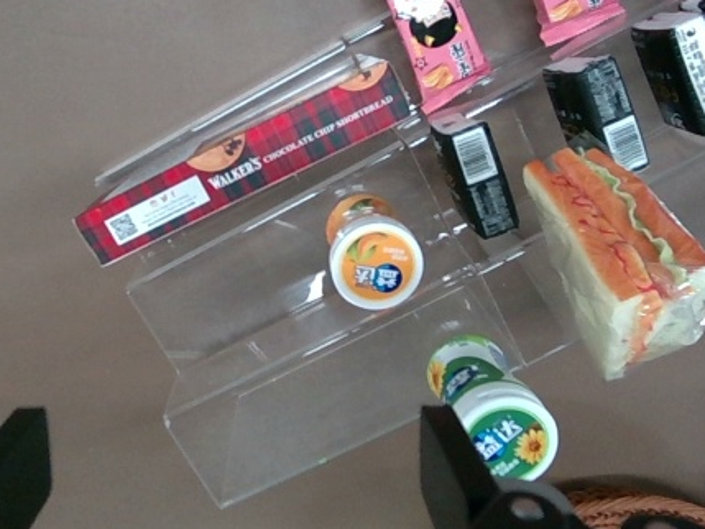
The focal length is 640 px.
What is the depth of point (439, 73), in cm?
45.4
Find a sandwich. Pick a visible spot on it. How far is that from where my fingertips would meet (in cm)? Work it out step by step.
Where the fingertips would meet: pixel (240, 412), depth: about 15.5 cm
Sandwich: pixel (631, 266), depth: about 30.1 cm
Ahead = object depth - fingertip depth = 30.1 - 15.5 = 14.6 cm
Right of the fingertips: about 17.8 cm
Down from the fingertips: about -1.9 cm
Total distance = sqrt(ahead^2 + right^2 + down^2) = sqrt(14.6^2 + 17.8^2 + (-1.9)^2) = 23.1 cm
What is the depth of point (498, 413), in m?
0.328
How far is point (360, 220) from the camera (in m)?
0.378
